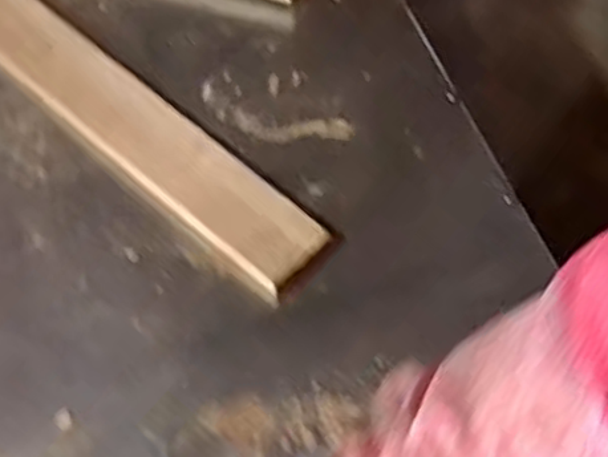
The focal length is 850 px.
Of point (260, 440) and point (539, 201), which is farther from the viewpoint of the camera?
point (539, 201)

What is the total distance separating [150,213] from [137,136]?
69mm

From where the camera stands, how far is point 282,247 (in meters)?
0.62

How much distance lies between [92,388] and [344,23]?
15.54 inches

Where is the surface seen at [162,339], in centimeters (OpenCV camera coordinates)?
(-9.9, 7.8, 61.8)

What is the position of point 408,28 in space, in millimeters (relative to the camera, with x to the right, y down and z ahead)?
(95, -183, 769)

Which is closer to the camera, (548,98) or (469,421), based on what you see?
(469,421)

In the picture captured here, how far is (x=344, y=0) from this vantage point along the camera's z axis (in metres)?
0.80

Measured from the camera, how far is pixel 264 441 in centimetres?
56.5

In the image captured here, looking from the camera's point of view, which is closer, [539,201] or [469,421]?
[469,421]

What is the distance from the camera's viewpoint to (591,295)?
13.39 inches

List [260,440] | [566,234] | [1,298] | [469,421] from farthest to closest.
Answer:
[566,234]
[1,298]
[260,440]
[469,421]

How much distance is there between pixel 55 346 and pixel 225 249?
13.5 centimetres

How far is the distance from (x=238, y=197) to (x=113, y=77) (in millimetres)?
162

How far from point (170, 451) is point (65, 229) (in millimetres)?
199

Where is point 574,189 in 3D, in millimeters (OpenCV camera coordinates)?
(592, -86, 1815)

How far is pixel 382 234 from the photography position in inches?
26.01

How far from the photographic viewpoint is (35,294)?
0.64 meters

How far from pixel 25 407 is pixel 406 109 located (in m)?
0.37

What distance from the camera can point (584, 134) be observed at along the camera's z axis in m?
1.81

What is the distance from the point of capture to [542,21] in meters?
1.88

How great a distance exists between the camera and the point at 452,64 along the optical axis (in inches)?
76.04

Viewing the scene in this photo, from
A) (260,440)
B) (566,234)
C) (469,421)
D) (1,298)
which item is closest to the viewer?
(469,421)
